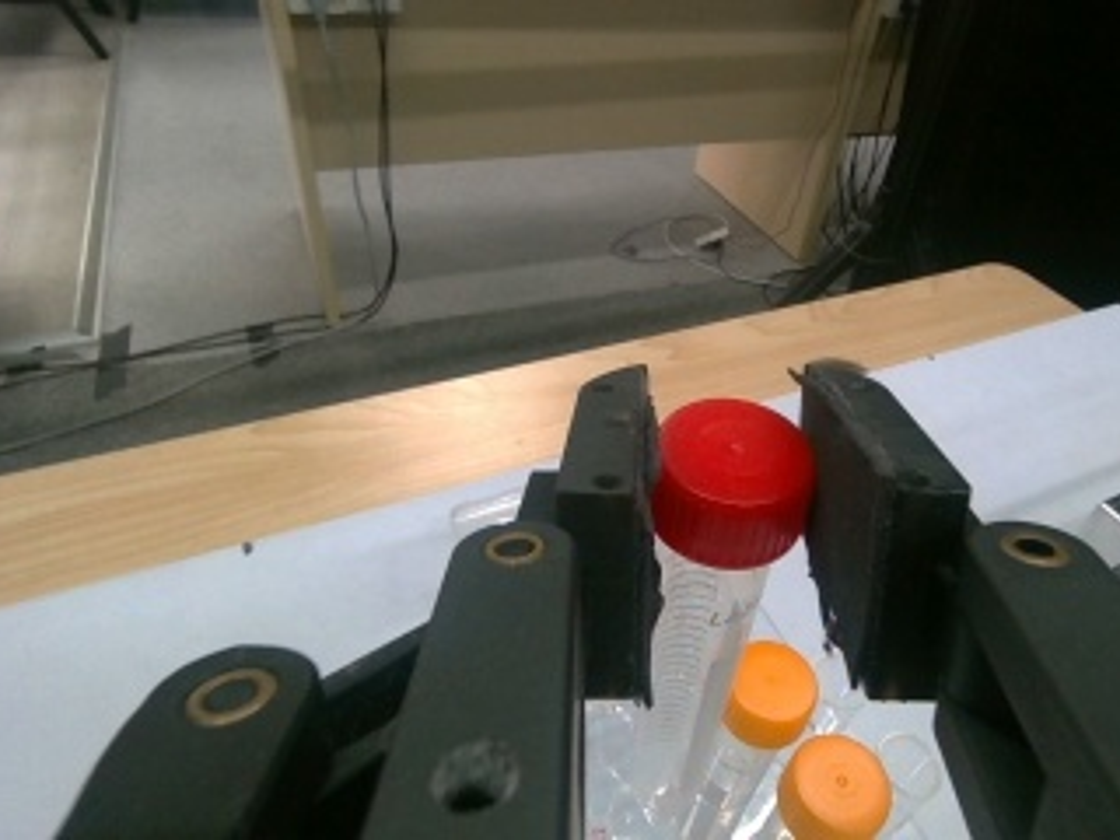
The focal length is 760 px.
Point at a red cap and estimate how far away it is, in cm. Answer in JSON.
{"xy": [733, 495], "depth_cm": 9.3}
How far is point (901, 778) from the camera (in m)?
0.275
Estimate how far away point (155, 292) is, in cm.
160.9
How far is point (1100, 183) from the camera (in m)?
1.123
